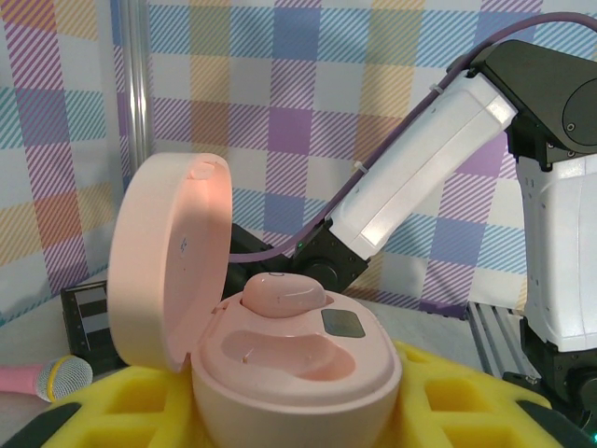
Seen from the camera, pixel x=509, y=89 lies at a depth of 27.3 cm.
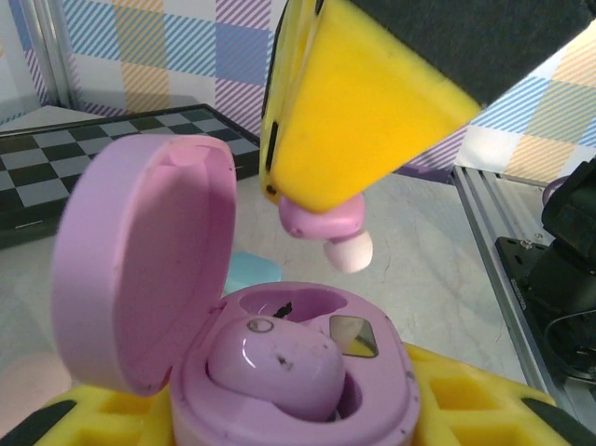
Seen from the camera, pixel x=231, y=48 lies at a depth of 60.3 cm.
